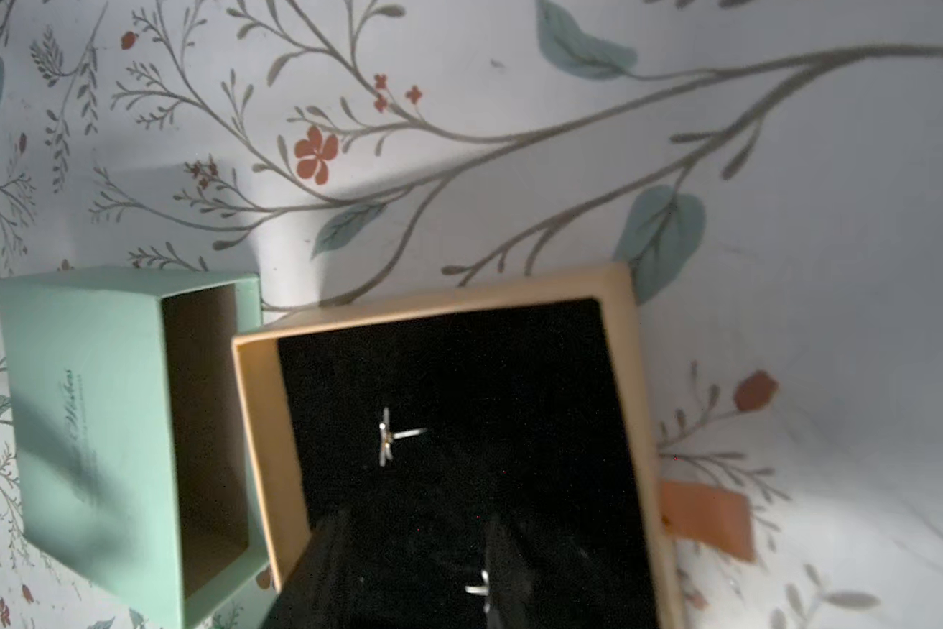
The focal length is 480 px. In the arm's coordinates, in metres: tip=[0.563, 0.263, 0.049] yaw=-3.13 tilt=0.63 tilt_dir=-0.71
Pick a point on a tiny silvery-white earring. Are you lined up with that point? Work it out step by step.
Tiny silvery-white earring: at (411, 433)
Where the gripper would land if lowered straight down: (473, 487)
Gap right in the image ≈ -0.017 m
Gap up in the image ≈ 0.010 m
Image right, in the arm's axes = (cos(yaw), sin(yaw)) = (cos(-3.13), sin(-3.13)) = (-1.000, -0.012)
Image up, in the arm's axes = (-sin(yaw), cos(yaw)) = (0.012, -1.000)
Move = gap right · image right + gap up · image up = -0.017 · (-1.000, -0.012) + 0.010 · (0.012, -1.000) = (0.017, -0.010) m
New position = tip + move = (0.563, 0.263) + (0.017, -0.010) = (0.580, 0.253) m
Length of the move = √(0.017² + (-0.010)²) = 0.01972 m
Lined up (within 0.02 m)? 0.01972 < 0.02, so yes
